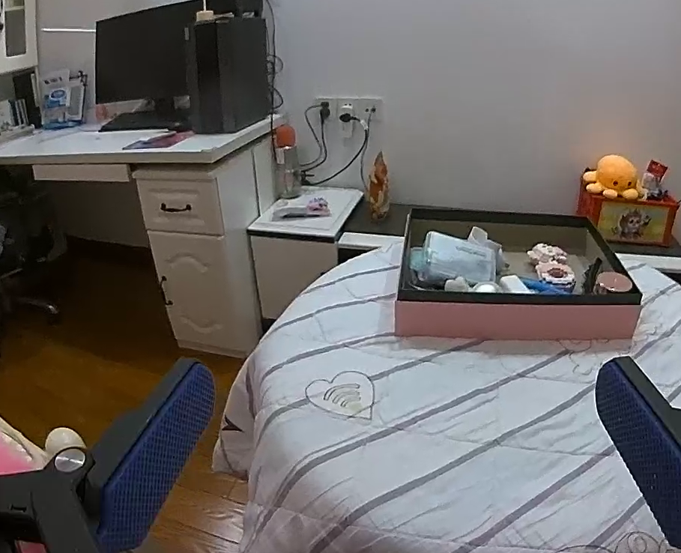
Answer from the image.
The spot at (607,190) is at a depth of 1.28 m.
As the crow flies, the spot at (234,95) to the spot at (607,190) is 1.24 m.
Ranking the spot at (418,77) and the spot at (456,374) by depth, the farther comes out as the spot at (418,77).
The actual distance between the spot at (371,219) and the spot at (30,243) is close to 1.41 m.
